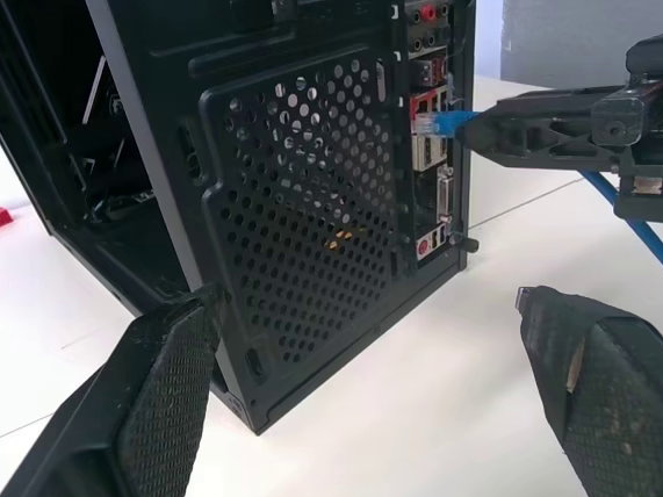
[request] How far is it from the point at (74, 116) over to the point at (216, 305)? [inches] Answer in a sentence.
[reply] The vector from the point at (74, 116) to the point at (216, 305) has a length of 16.7 in.
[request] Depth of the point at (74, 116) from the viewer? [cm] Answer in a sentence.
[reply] The range from the camera to the point at (74, 116) is 43.6 cm.
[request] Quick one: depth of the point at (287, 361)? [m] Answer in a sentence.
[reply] In this image, the depth of the point at (287, 361) is roughly 0.227 m.
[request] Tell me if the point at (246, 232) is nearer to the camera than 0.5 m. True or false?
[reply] True
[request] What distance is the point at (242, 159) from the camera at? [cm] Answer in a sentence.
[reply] In camera coordinates, the point at (242, 159) has a depth of 17.5 cm.
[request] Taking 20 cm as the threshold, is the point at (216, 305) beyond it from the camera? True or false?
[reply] False
